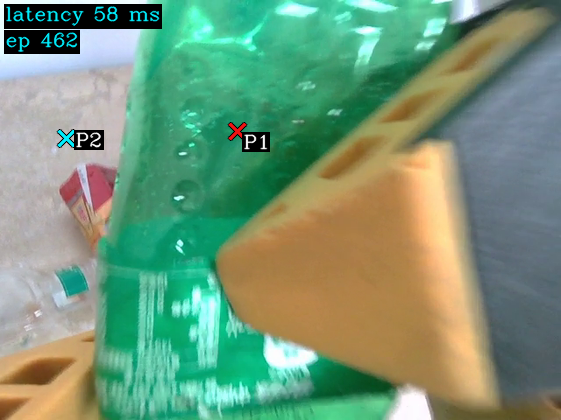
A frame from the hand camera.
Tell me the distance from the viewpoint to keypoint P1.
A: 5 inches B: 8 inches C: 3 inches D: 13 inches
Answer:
C
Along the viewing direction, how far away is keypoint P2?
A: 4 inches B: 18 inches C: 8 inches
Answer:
B
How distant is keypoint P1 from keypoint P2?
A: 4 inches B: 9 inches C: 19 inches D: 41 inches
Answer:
C
